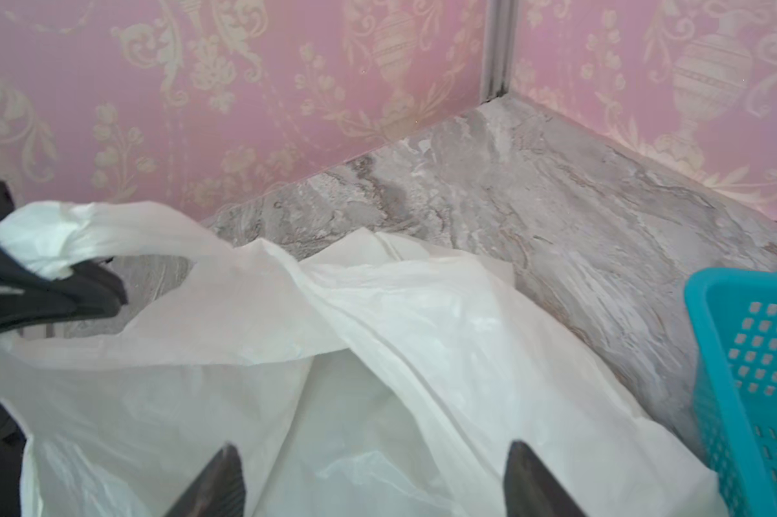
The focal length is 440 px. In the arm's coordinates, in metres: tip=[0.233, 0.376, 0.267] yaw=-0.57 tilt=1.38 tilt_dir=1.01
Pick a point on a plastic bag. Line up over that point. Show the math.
Plastic bag: at (373, 435)
Going straight down, the gripper lands: below the image
Gap right in the image ≈ -0.014 m
Gap up in the image ≈ 0.131 m
Image right, in the arm's axes = (cos(yaw), sin(yaw)) = (cos(-0.57), sin(-0.57)) = (0.842, -0.540)
Image up, in the arm's axes = (-sin(yaw), cos(yaw)) = (0.540, 0.842)
Move = gap right × image right + gap up × image up = -0.014 × (0.842, -0.540) + 0.131 × (0.540, 0.842) = (0.059, 0.118) m
Goal = tip + move = (0.233, 0.376) + (0.059, 0.118) = (0.292, 0.494) m
Distance to move = √(0.059² + 0.118²) = 0.132 m
Already lined up (within 0.02 m)? 0.132 ≥ 0.02, so no
